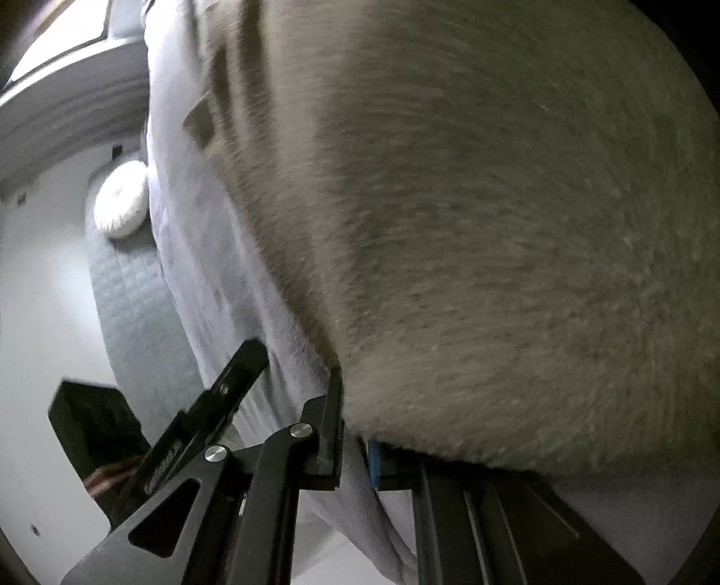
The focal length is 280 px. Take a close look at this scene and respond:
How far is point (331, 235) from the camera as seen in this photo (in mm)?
96

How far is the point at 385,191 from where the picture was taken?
8.0cm

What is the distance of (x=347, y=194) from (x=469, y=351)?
0.062m

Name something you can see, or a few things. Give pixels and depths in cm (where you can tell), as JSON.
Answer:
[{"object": "round white cushion", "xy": [122, 198]}, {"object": "quilted grey cover", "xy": [131, 306], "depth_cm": 96.7}, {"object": "white floor", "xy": [41, 279]}]

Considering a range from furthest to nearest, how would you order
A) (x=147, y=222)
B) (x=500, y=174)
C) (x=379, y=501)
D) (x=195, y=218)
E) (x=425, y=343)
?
(x=147, y=222)
(x=195, y=218)
(x=379, y=501)
(x=425, y=343)
(x=500, y=174)

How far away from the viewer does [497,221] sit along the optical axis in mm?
62

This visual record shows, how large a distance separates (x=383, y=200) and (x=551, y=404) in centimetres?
7.6

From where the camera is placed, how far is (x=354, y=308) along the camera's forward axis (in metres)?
0.098

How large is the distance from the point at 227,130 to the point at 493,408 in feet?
0.606

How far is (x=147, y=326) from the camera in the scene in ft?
3.440

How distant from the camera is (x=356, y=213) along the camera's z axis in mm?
87

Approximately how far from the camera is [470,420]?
0.063 metres

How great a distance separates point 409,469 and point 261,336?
14.1 cm

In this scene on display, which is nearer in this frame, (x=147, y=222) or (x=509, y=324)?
(x=509, y=324)

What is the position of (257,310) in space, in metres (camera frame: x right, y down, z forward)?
(-0.065, 0.003, 0.179)

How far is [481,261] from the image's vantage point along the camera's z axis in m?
0.067

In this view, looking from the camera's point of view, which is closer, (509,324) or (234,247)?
(509,324)

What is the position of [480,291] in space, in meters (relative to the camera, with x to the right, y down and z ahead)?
(0.034, -0.004, 0.068)
